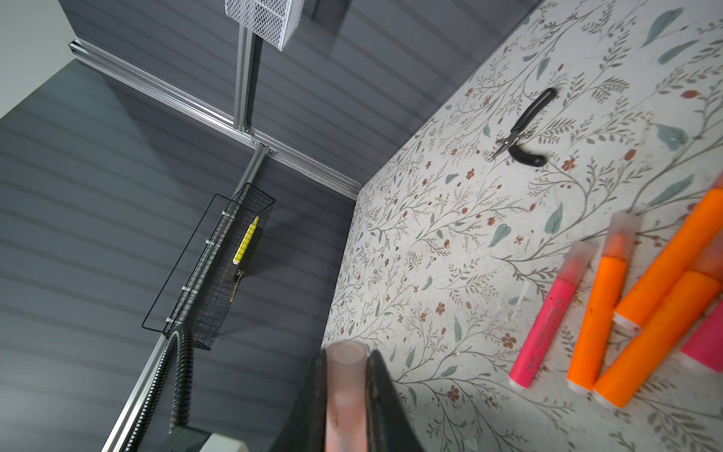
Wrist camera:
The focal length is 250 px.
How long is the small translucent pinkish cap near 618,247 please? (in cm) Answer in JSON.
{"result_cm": 3.4}

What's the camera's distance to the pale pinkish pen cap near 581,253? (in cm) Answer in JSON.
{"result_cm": 21.6}

